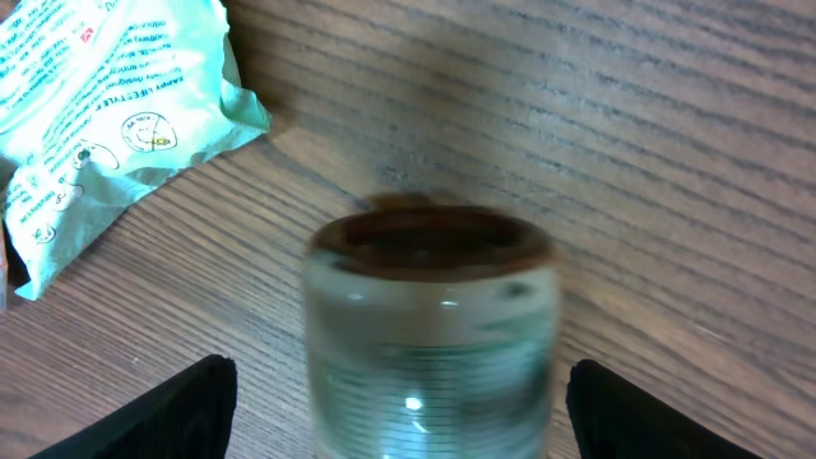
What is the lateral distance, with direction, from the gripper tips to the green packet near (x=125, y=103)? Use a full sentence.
The lateral shift required before the jaws line up with the green packet near (x=125, y=103) is 2.8 inches to the left.
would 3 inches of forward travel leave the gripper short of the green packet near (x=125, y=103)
Nope
